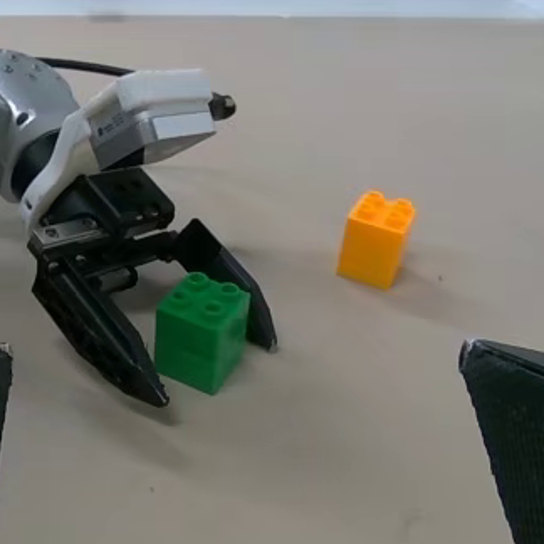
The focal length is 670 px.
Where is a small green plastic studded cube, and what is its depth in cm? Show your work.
Location: (204, 313)
Edge pixels: (183, 381), (216, 282)
Size in the image = √((216 - 183)² + (381 - 282)²) = 104 px
Actual size ≈ 4.4 cm
Distance = focal length · actual size / size in the image = 670 · 4.4 / 104 = 28.3 cm
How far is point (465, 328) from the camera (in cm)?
32.8
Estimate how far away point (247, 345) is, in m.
0.307
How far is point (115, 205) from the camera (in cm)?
28.8
